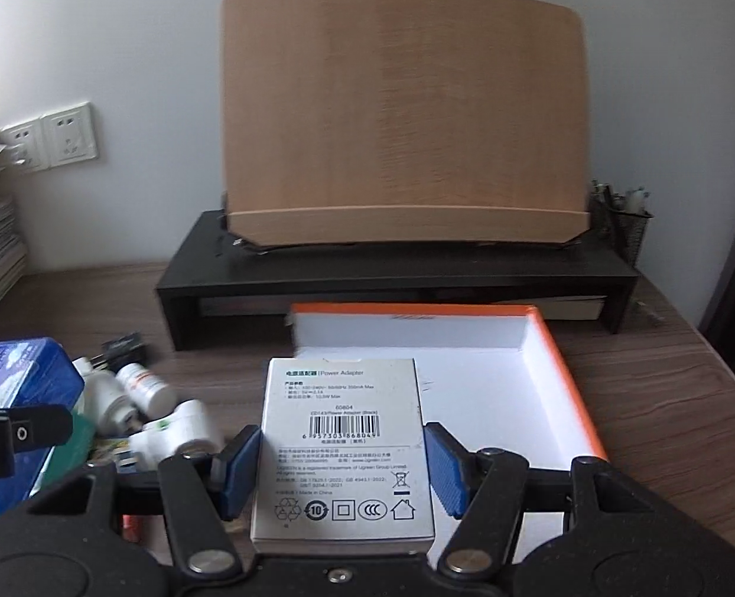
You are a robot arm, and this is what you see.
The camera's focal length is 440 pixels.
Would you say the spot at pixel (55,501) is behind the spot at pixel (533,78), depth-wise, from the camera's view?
no
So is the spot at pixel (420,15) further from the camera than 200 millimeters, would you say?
yes
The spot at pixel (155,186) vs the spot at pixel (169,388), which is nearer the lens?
the spot at pixel (169,388)
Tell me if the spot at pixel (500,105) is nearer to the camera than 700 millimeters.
yes
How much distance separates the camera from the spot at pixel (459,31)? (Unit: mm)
around 383 millimeters
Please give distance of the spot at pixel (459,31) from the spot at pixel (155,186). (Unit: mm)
around 427 millimeters
